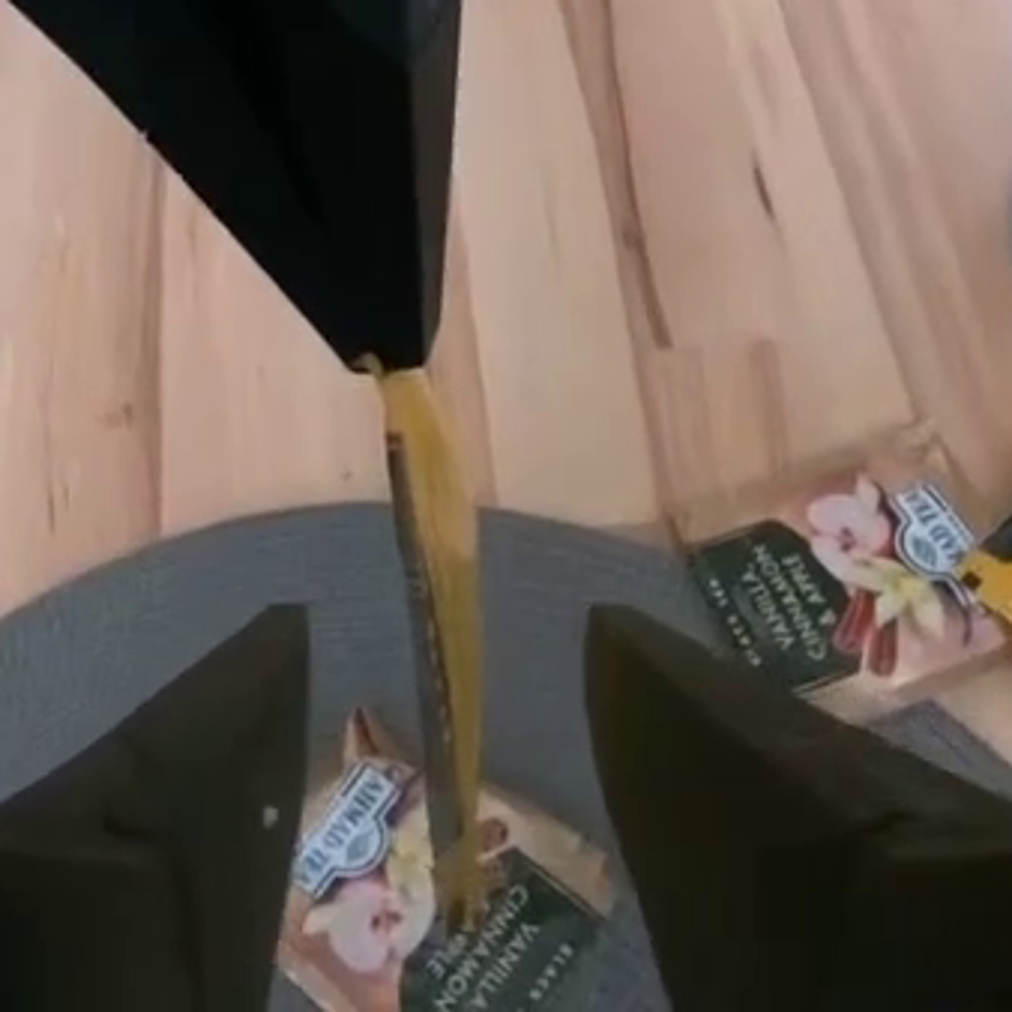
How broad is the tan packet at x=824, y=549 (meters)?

0.065 meters

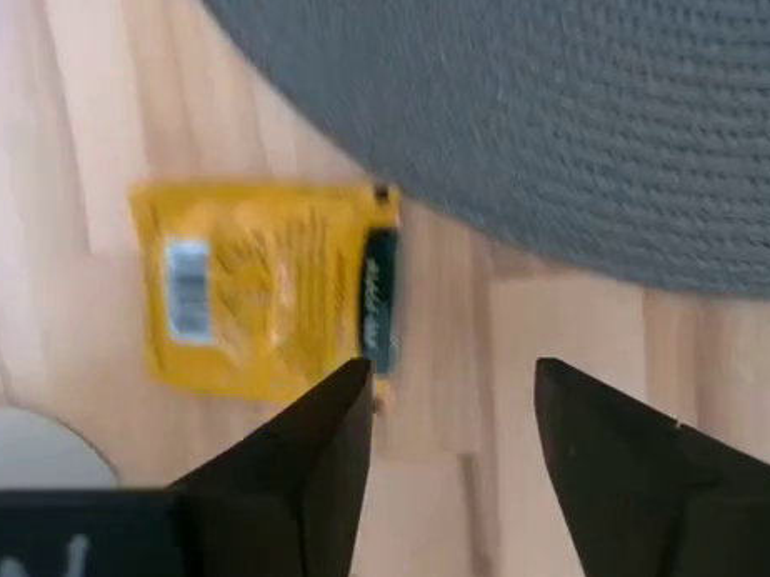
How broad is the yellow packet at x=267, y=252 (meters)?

0.071 meters

